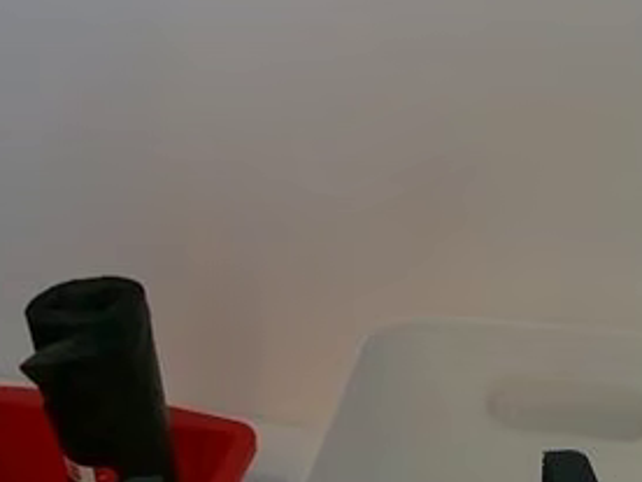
| depth to the surface at [443, 110] | 440 mm |
| the surface at [33, 427] z-depth | 468 mm |
| the surface at [36, 406] distance from viewpoint | 464 mm |
| the surface at [533, 301] vs the surface at [150, 355] farther | the surface at [533, 301] |
| the surface at [487, 310] camera distance | 482 mm |
| camera-to-surface at [468, 329] distance | 429 mm |
| 3D dist the surface at [150, 355] to the surface at [487, 310] | 192 mm |
